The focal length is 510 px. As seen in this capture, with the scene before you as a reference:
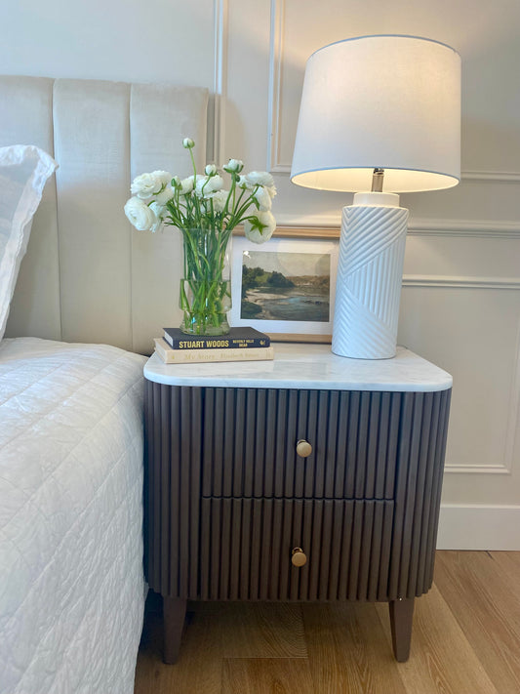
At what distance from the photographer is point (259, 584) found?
110 cm

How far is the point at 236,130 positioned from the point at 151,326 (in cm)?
59

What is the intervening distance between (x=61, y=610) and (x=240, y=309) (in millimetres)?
964

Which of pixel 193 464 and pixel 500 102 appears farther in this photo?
pixel 500 102

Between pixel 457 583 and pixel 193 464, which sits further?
pixel 457 583

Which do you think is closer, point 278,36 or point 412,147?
point 412,147

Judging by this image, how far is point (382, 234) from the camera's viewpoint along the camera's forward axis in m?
1.19

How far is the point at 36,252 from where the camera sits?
133 centimetres

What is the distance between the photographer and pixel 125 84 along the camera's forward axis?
4.30 ft

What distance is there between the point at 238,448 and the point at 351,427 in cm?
23

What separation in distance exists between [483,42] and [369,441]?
1.15 m

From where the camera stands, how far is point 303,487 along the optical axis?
1067 millimetres

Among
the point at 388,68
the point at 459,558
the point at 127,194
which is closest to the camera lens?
the point at 388,68

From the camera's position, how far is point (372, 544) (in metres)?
1.09

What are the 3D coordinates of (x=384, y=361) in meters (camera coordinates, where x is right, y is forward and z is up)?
(0.29, 1.21, -0.03)

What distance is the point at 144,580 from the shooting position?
1.11 m

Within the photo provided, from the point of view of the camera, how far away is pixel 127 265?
4.48ft

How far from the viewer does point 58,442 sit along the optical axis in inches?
30.0

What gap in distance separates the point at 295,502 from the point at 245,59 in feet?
3.78

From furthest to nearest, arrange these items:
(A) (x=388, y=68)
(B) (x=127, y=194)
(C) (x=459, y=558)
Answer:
1. (C) (x=459, y=558)
2. (B) (x=127, y=194)
3. (A) (x=388, y=68)

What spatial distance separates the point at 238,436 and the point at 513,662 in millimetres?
835

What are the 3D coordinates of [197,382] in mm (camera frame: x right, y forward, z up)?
(-122, 1002, -68)

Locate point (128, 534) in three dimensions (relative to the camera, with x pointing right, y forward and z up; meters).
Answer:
(-0.24, 0.94, -0.34)
